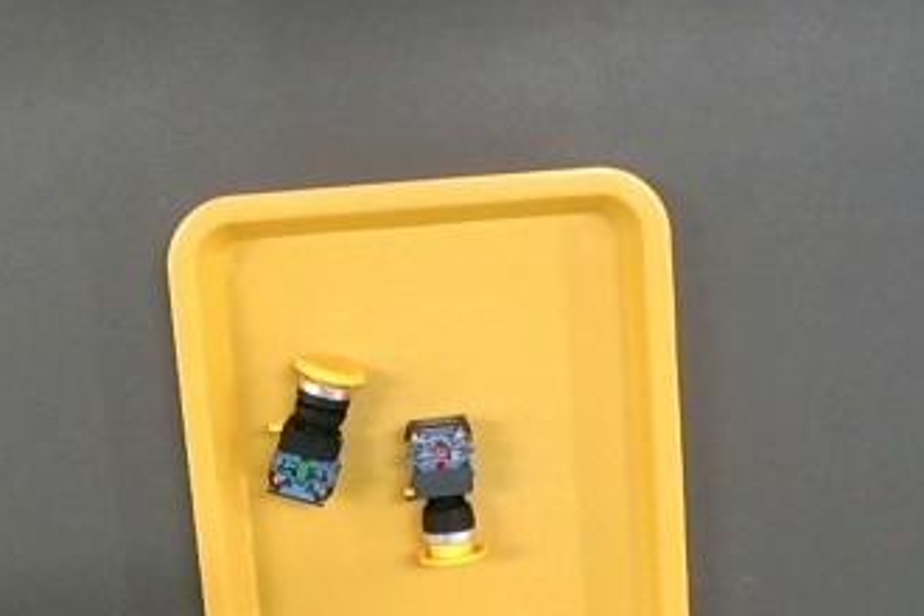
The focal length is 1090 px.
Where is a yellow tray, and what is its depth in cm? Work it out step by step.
Position in the image: (497, 298)
Endpoints: (193, 497), (679, 464)
Apparent span = √((679 − 193)² + (497 − 464)²) = 487 px
Physical span ≈ 26.3 cm
Distance = focal length × physical span ÷ apparent span = 1090 × 26.3 ÷ 487 = 58.9 cm
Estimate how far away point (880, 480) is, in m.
0.606
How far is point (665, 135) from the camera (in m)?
0.587
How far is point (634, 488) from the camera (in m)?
0.608
